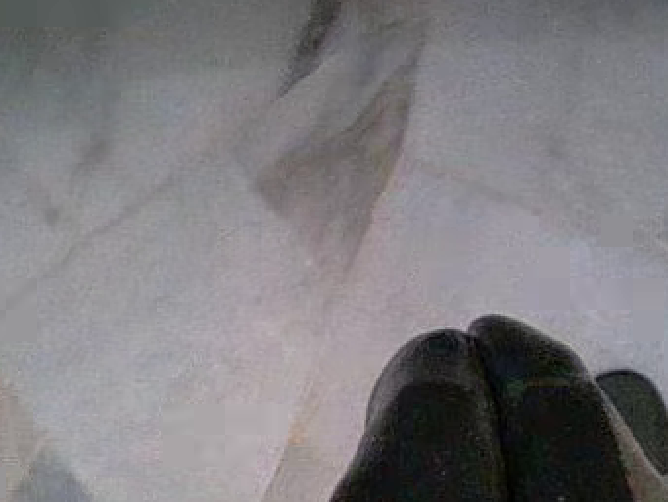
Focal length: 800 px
### Okay, point (x=210, y=401) versus point (x=527, y=393): which one's closer to the camera? Return JSON.
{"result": "point (x=527, y=393)"}

### Could you check if point (x=588, y=165) is closer to the camera than 10 inches? Return JSON.
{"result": false}

### How far off is point (x=653, y=340) from whoever took this picture? Give it in inches. Return JSON.
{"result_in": 23.4}

### How far is it from point (x=653, y=340) over to point (x=122, y=401)? Give it in inches. Return JSON.
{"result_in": 18.0}

### From this vantage point, how far off is point (x=75, y=463)? Give it in inches. Return JSON.
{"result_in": 28.8}

### Which of point (x=122, y=401) and point (x=608, y=269) is the camera farther from? Return JSON.
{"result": "point (x=122, y=401)"}

